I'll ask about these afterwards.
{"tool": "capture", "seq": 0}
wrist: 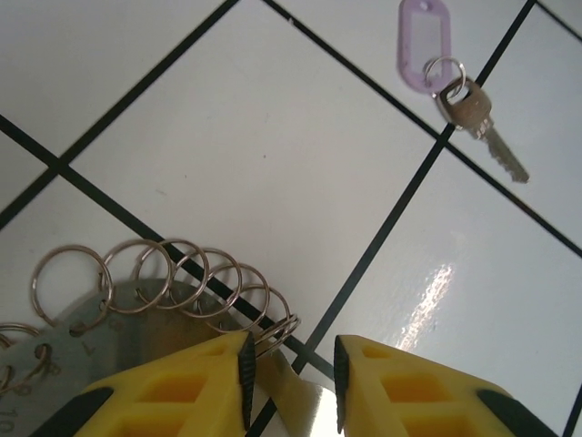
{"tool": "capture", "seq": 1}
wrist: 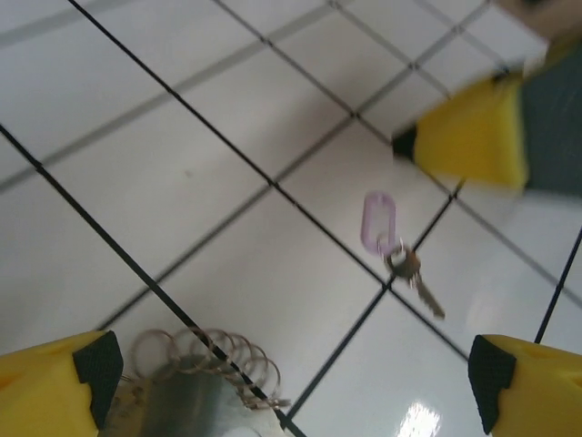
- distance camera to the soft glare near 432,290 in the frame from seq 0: 0.132m
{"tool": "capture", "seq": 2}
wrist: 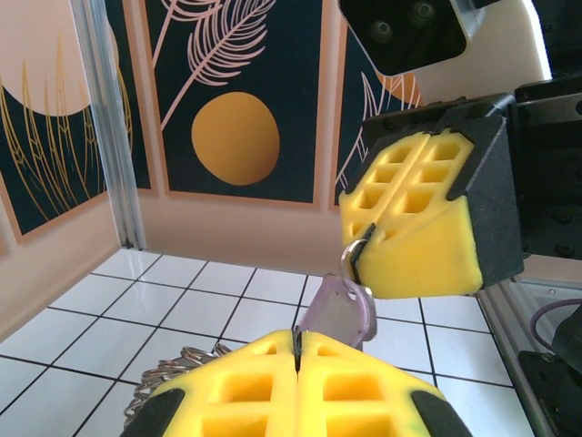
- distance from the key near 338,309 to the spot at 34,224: 0.634m
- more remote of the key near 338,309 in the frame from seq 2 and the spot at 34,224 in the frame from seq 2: the spot at 34,224 in the frame from seq 2
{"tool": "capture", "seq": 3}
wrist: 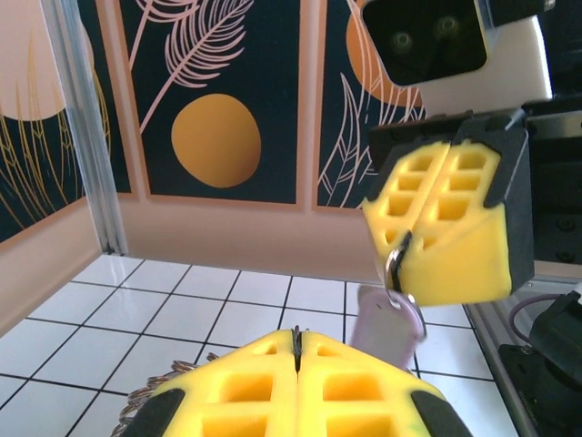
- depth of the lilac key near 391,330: 0.112m
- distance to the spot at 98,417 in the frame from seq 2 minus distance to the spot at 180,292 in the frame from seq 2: -0.214m
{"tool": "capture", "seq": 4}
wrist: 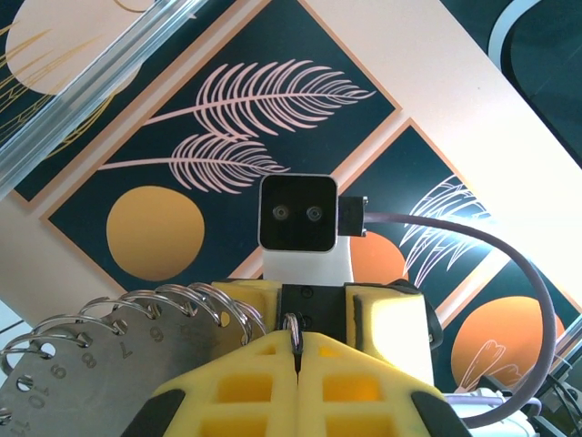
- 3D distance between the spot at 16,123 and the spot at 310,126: 0.496m
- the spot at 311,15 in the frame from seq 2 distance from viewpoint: 0.578m
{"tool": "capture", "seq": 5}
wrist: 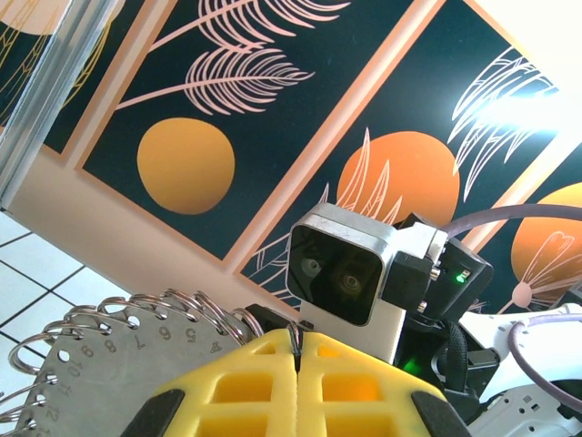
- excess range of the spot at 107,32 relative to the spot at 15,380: 0.194m
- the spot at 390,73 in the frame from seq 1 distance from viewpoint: 0.324m
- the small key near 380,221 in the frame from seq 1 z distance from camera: 0.249m
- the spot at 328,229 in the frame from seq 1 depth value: 0.238m
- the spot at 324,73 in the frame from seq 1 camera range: 0.303m
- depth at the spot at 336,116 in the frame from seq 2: 0.638m
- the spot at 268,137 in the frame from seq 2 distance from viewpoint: 0.678m
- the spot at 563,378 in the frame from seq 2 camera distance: 0.415m
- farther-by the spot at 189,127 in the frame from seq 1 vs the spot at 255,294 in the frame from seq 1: 0.039m
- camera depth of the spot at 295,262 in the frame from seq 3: 0.768m
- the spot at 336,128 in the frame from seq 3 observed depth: 0.643m
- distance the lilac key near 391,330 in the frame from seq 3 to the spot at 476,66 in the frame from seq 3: 0.107m
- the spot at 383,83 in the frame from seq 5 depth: 0.612m
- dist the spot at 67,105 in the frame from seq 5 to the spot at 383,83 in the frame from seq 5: 0.549m
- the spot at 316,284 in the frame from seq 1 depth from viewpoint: 0.219m
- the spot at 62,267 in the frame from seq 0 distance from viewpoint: 0.108m
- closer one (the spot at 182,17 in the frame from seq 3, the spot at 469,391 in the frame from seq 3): the spot at 469,391 in the frame from seq 3
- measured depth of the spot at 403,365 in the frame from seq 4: 0.109m
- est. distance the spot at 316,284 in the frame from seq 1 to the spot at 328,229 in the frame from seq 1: 0.039m
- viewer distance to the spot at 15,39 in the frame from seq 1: 0.245m
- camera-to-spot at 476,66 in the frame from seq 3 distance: 0.141m
